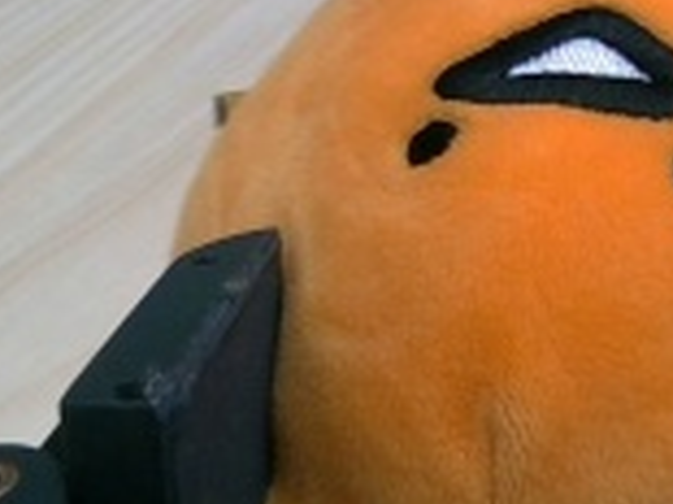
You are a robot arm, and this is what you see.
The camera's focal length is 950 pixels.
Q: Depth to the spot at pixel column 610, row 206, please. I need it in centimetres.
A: 8.1 cm
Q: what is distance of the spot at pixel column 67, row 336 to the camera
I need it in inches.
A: 7.8 in
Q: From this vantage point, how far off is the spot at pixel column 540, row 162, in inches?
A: 3.3 in
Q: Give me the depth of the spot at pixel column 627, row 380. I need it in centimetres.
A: 7.6 cm
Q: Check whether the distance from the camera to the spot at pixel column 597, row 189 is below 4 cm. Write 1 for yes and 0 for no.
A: 0
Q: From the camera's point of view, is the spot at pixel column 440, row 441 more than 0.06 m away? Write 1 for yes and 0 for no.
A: 1
